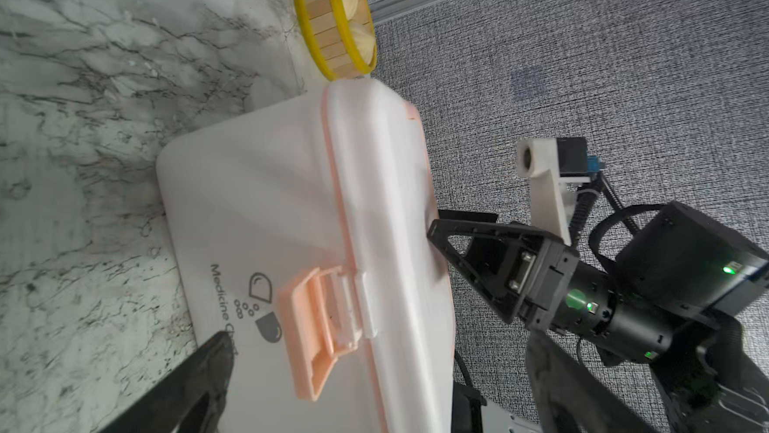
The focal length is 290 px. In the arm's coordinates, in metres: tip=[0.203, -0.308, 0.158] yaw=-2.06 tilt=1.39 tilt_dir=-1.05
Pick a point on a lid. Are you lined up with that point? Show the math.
Lid: pixel (391, 283)
Going straight down, the gripper lands at: (73, 349)
Gap right in the picture: about 0.045 m
Gap up in the picture: about 0.026 m
Picture right, in the arm's axes = (cos(yaw), sin(yaw)) = (cos(-2.06), sin(-2.06)) = (-0.470, -0.883)
Picture up, in the arm's axes = (-sin(yaw), cos(yaw)) = (0.883, -0.470)
Move = gap right * picture right + gap up * picture up = 0.045 * (-0.470, -0.883) + 0.026 * (0.883, -0.470) = (0.002, -0.052) m
Goal = tip + move = (0.203, -0.308) + (0.002, -0.052) = (0.205, -0.360) m
Length of the move = sqrt(0.002^2 + (-0.052)^2) = 0.052 m
Lined up (within 0.02 m)? 0.052 >= 0.02, so no
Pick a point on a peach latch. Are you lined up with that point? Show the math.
Peach latch: pixel (321, 329)
Going straight down, the gripper lands at: (73, 349)
Gap right in the picture: about 0.040 m
Gap up in the picture: about 0.008 m
Picture right, in the arm's axes = (cos(yaw), sin(yaw)) = (cos(-2.06), sin(-2.06)) = (-0.470, -0.883)
Picture up, in the arm's axes = (-sin(yaw), cos(yaw)) = (0.883, -0.470)
Move = gap right * picture right + gap up * picture up = 0.040 * (-0.470, -0.883) + 0.008 * (0.883, -0.470) = (-0.012, -0.039) m
Goal = tip + move = (0.203, -0.308) + (-0.012, -0.039) = (0.191, -0.347) m
Length of the move = sqrt((-0.012)^2 + (-0.039)^2) = 0.041 m
Lined up (within 0.02 m)? 0.041 >= 0.02, so no
